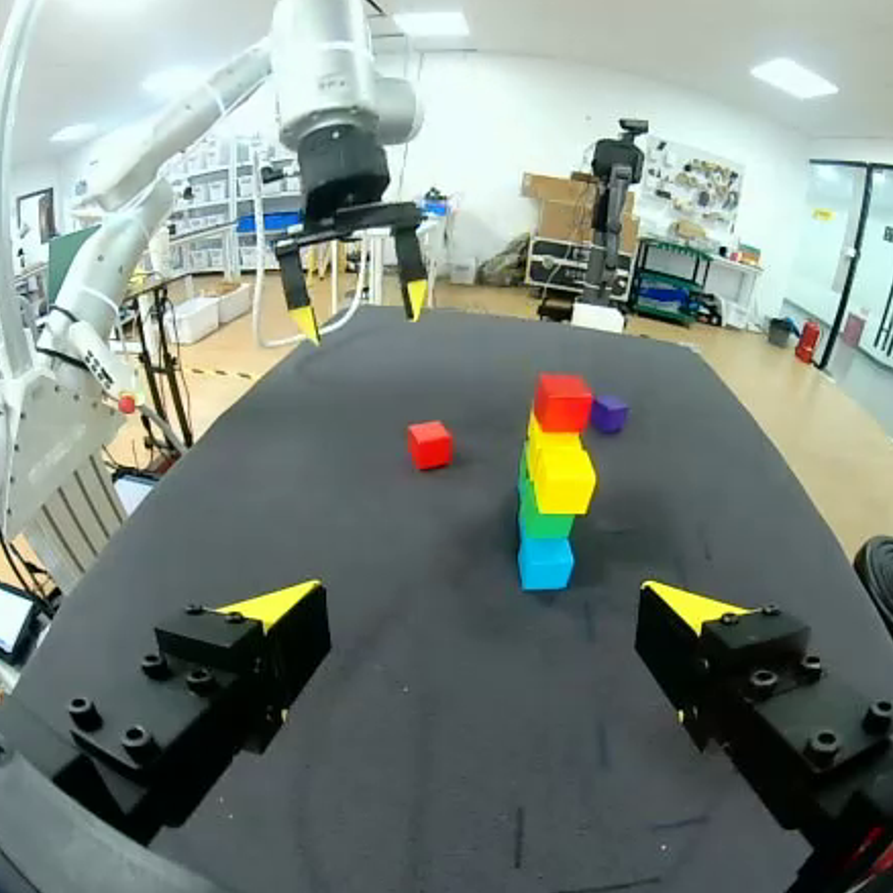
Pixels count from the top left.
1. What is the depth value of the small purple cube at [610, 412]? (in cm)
46.0
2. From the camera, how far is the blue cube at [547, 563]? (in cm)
27.2
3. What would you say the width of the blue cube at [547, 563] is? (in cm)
3.5
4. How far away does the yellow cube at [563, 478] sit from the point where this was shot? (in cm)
25.2
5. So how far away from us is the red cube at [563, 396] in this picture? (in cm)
27.3
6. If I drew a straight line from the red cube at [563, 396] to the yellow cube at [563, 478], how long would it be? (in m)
0.054
